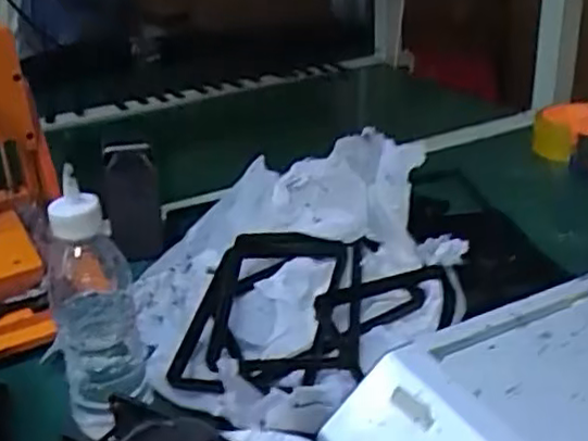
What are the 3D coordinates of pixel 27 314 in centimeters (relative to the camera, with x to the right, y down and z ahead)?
(-23.6, 8.3, 63.2)

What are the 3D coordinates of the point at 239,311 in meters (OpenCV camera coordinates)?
(-0.048, 0.080, 0.634)

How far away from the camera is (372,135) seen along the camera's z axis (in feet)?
2.049

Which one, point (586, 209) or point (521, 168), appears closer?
point (586, 209)

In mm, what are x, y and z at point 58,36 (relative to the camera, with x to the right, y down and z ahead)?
(-526, -411, 1582)

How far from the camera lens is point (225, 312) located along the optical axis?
2.085 ft

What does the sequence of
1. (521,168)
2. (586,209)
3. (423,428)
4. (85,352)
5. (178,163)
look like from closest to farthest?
1. (423,428)
2. (85,352)
3. (586,209)
4. (521,168)
5. (178,163)

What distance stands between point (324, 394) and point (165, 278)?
0.736 ft

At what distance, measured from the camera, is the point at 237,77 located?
1.349 m

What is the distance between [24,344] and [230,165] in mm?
675

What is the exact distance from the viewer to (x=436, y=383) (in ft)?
1.234

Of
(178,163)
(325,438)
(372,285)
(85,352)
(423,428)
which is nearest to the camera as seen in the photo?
(423,428)

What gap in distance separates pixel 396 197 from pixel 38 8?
1.224 m

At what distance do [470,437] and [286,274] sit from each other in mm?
318

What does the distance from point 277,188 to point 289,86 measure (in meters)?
0.719

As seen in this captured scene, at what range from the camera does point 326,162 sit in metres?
0.660

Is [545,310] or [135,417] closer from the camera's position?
[135,417]

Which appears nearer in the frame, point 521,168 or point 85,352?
point 85,352

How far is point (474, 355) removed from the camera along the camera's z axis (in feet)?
1.298

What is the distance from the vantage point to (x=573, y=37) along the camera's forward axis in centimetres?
104.8

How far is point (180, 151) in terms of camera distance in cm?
128.1

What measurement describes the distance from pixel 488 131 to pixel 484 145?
0.224 ft

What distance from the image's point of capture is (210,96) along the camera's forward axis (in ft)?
4.503
